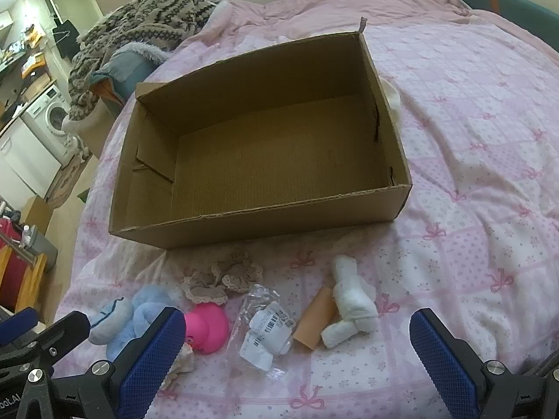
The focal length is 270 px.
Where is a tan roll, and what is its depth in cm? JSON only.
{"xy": [316, 318], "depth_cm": 20.7}
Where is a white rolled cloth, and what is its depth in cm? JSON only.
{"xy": [352, 303], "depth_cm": 19.0}
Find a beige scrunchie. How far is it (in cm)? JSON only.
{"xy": [223, 276], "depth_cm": 25.5}
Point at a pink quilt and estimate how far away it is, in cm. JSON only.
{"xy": [498, 158], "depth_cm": 27.0}
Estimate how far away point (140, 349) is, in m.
0.074
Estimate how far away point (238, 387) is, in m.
0.191
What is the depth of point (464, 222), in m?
0.239
